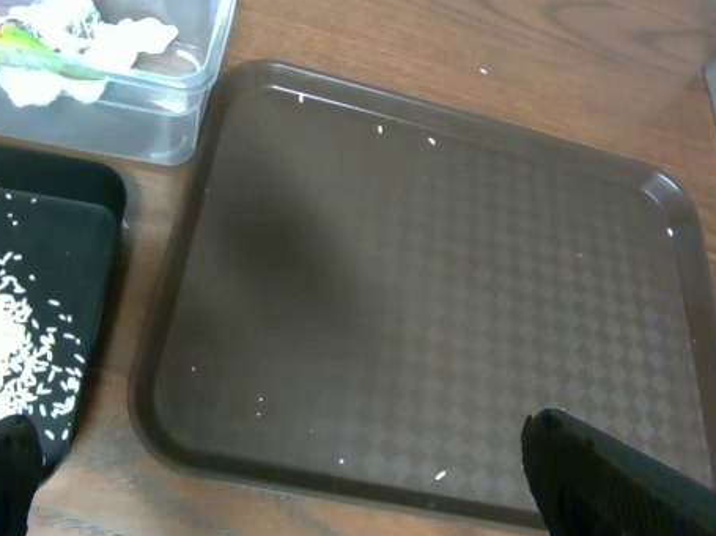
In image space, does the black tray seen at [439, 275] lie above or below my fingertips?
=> above
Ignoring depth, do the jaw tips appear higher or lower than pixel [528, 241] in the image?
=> lower
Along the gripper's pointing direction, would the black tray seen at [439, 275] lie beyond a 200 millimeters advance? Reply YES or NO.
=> YES
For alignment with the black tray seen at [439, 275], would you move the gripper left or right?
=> right
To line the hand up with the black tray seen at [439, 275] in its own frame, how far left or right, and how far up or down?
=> 112 millimeters right / 101 millimeters down
